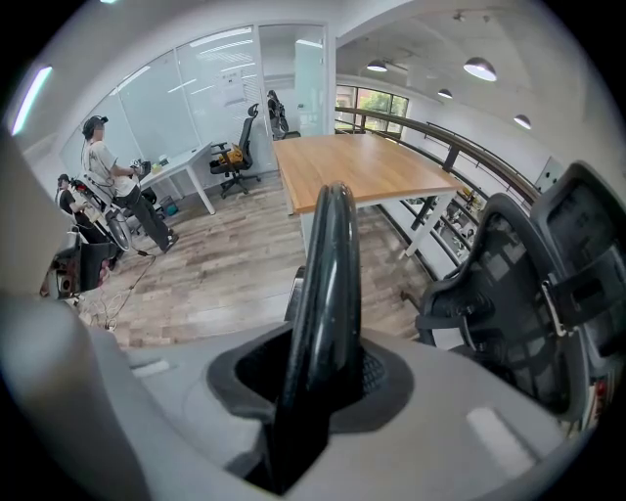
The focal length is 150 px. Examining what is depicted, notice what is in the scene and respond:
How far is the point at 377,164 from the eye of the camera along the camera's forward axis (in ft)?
2.26

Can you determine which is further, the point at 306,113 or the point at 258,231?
the point at 306,113

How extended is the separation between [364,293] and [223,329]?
1.08 metres

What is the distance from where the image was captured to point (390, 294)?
104.2cm

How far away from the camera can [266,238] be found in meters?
1.41

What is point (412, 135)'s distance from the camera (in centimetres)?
439.6

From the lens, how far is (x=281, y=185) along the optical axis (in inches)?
81.06

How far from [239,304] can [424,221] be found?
1778mm

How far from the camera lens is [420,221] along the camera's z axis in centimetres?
123.9

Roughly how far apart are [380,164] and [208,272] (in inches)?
62.20

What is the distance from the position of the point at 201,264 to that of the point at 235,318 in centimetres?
71.0

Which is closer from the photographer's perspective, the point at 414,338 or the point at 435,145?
the point at 414,338

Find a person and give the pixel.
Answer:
(98, 157)

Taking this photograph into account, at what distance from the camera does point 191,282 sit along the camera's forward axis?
1.12 metres

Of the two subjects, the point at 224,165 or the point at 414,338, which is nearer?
the point at 414,338

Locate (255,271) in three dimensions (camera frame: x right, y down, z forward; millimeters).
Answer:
(-500, 186, 1190)

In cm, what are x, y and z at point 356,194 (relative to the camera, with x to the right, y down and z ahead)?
(15.4, -20.5, 51.3)

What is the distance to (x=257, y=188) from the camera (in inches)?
80.29
